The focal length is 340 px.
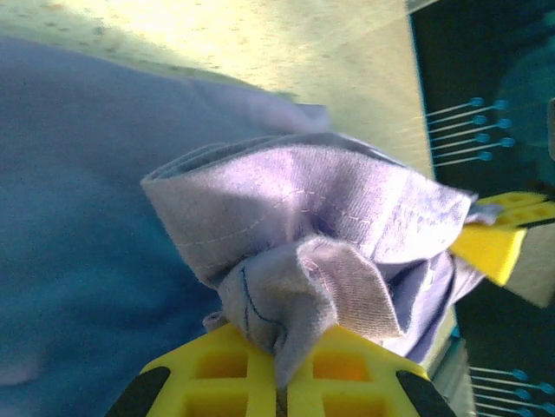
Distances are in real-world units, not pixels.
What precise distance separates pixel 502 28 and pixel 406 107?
27.0cm

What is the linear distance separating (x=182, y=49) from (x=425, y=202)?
175mm

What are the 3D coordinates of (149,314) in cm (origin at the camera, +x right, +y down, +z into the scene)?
(-6.4, 5.3, 16.8)

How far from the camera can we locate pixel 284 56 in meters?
0.303

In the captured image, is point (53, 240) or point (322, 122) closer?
point (53, 240)

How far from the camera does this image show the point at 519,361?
63.6cm

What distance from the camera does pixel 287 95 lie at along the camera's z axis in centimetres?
29.8

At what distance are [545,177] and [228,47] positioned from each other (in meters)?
0.637

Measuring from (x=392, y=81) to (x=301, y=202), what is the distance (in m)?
0.529

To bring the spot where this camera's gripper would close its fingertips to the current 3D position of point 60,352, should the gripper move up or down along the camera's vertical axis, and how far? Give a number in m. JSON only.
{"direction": "down", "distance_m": 0.025}

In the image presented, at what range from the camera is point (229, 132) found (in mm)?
225

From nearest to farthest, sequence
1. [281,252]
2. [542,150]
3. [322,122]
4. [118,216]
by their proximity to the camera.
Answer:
[281,252], [118,216], [322,122], [542,150]

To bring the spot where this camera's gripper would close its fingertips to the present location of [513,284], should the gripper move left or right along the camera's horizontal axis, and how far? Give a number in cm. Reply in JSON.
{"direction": "right", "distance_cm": 13.5}

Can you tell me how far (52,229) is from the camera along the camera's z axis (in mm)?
141

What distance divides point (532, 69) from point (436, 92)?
163 millimetres

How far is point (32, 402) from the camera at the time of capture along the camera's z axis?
0.127m

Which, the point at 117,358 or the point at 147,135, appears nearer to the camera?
the point at 117,358

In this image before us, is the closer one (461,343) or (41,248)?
(41,248)

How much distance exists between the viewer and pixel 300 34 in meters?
0.330

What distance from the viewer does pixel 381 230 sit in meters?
0.105

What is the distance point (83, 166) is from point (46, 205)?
0.080ft

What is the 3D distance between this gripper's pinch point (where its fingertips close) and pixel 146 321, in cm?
10.2

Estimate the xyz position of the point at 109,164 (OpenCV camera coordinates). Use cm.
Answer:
(-8.2, -2.1, 16.4)

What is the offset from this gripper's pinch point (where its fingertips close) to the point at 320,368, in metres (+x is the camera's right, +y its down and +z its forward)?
(0.008, 0.000, -0.022)

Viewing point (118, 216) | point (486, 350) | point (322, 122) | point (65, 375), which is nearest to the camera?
point (65, 375)

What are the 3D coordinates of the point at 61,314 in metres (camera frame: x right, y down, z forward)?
(-0.090, 0.044, 0.139)

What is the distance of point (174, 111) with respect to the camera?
0.654ft
